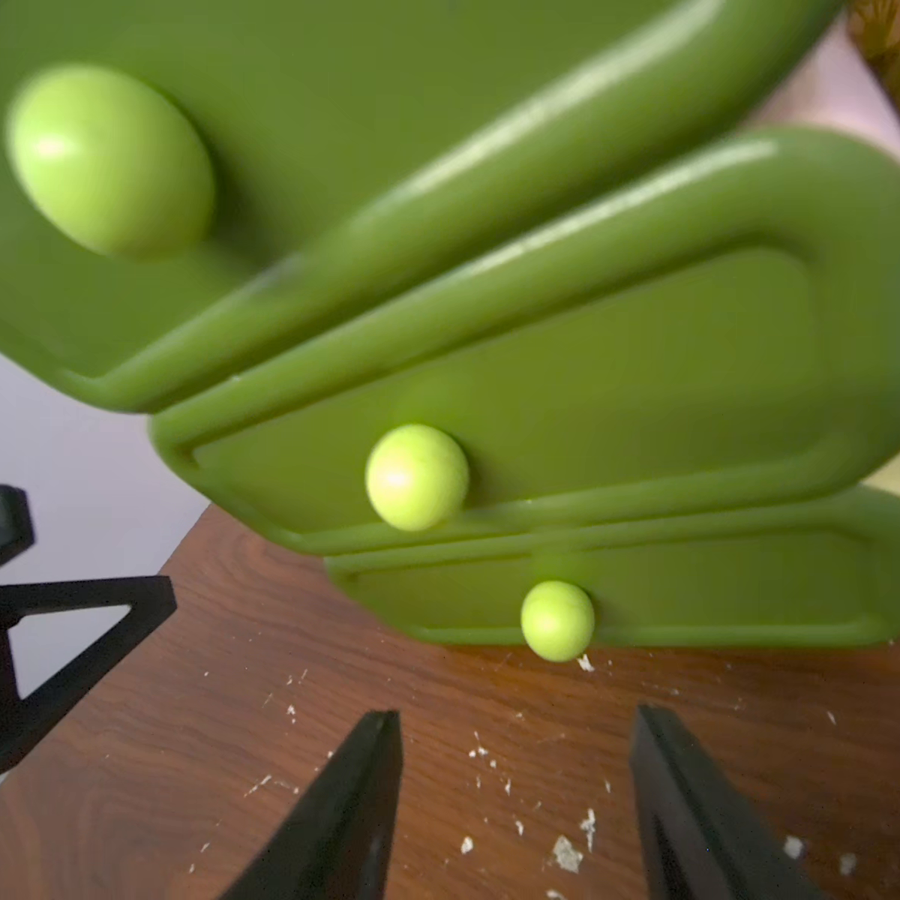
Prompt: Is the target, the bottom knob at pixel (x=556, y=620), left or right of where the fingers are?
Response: I'm going with right.

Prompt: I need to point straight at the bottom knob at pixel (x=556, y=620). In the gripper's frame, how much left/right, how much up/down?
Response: Move 0.7 in right and 0.9 in down.

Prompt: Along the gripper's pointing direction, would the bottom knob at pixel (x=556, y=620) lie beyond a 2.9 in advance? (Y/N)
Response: N

